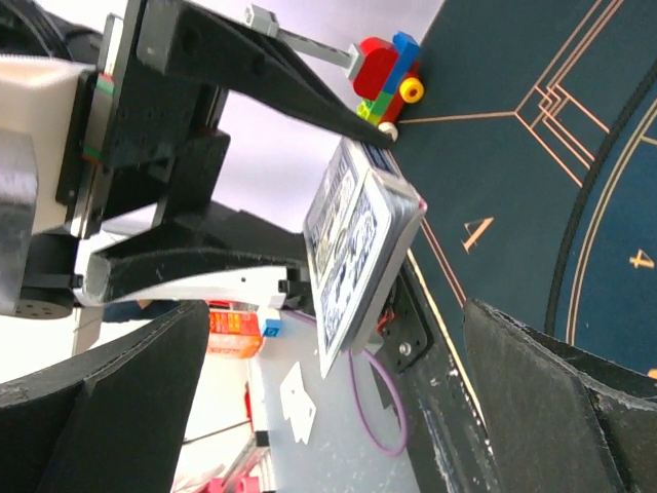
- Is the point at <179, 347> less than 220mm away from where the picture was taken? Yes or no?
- yes
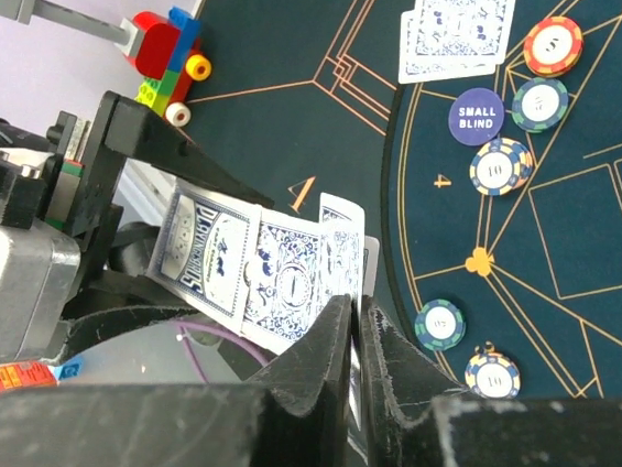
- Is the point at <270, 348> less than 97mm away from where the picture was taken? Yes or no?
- no
